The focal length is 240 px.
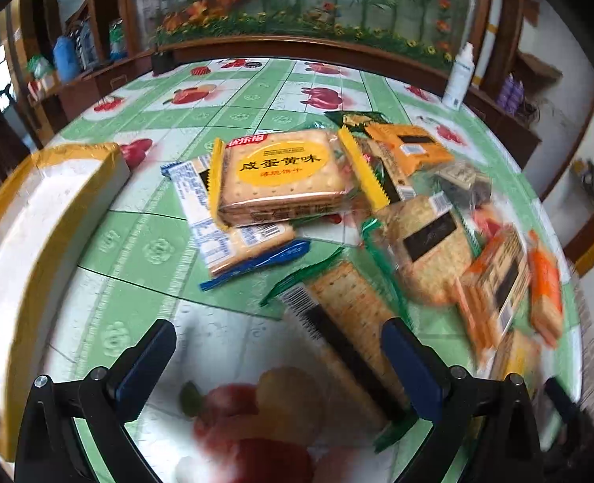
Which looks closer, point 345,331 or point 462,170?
point 345,331

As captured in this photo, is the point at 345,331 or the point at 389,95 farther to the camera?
the point at 389,95

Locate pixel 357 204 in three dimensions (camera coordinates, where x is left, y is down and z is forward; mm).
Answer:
(-34, -21, 134)

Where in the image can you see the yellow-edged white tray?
(33, 243)

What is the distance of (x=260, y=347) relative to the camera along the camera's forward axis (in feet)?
0.388

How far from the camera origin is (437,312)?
13.7 cm

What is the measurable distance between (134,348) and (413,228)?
0.153m

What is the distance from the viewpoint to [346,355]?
10.1 centimetres

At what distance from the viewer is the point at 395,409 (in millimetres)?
86

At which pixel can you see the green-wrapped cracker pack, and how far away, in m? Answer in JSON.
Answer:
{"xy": [345, 326], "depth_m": 0.110}

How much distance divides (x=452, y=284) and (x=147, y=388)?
0.166 meters

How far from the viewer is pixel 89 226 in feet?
0.459

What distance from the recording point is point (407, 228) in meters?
0.133

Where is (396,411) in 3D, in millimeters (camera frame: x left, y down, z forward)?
(-48, 77, 86)

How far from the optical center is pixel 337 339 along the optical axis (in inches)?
4.17

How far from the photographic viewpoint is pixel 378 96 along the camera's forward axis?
34.5 cm

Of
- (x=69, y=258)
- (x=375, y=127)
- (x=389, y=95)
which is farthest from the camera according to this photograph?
(x=389, y=95)

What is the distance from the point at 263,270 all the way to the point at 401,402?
0.350 feet
